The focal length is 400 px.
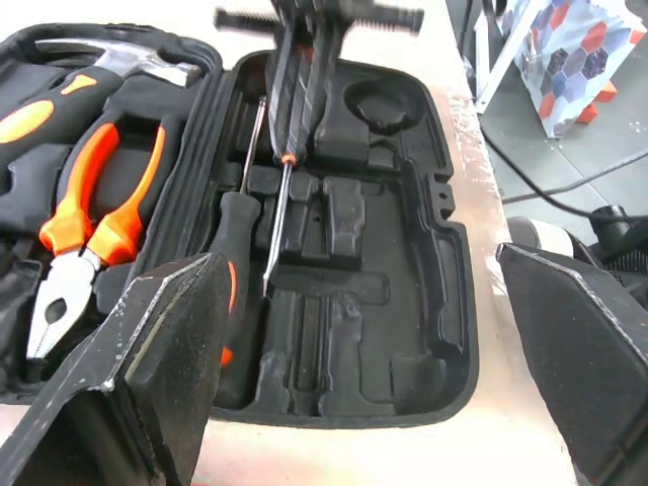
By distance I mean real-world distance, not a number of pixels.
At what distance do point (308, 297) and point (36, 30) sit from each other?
0.239 meters

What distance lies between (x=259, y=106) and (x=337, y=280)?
125 mm

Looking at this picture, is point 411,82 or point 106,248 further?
point 411,82

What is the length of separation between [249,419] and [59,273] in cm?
9.9

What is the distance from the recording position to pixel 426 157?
0.801 ft

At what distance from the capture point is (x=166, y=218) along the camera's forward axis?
184 mm

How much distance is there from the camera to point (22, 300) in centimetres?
15.8

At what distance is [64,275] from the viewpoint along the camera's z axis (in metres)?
0.163

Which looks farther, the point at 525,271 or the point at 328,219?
the point at 328,219

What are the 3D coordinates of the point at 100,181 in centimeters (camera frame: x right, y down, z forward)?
(-11.3, -3.2, 19.9)

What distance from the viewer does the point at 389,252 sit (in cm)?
21.9

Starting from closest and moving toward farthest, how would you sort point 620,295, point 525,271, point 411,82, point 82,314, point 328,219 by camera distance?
point 620,295 < point 525,271 < point 82,314 < point 328,219 < point 411,82

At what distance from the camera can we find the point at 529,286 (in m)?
0.086

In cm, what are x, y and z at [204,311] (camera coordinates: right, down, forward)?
(-2.3, 1.3, 7.8)

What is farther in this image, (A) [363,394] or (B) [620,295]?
(A) [363,394]

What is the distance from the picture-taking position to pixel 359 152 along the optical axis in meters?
0.242

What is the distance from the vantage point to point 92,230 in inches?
7.19

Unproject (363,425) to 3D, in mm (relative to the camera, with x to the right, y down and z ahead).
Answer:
(15, 71, 157)

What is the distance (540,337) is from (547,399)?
1.2 cm

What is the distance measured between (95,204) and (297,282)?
10.5 centimetres

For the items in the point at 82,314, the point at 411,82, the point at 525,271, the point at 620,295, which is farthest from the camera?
the point at 411,82

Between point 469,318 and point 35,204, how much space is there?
0.669 ft

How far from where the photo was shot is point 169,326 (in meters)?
0.064
